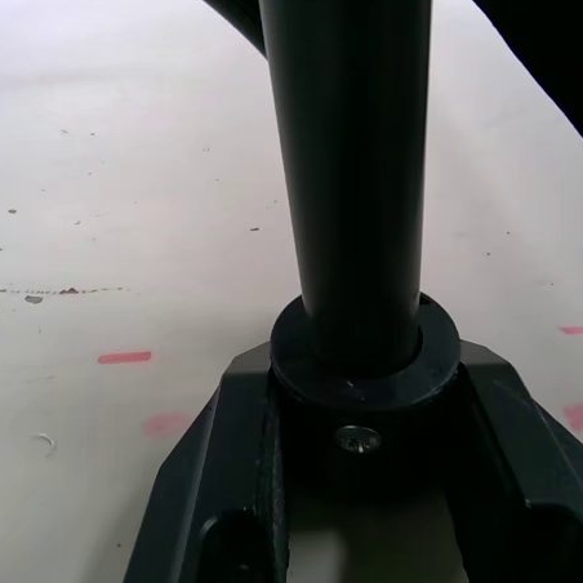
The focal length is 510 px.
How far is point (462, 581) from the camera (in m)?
0.079
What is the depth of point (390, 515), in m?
0.085
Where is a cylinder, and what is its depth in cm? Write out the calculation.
Position in the image: (347, 119)
Edges: (286, 185), (422, 185)
Apparent span = 422 - 286 = 136 px
True span ≈ 1.6 cm
Distance = focal length × true span / apparent span = 510 × 1.6 / 136 = 6.0 cm
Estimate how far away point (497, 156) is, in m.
0.165
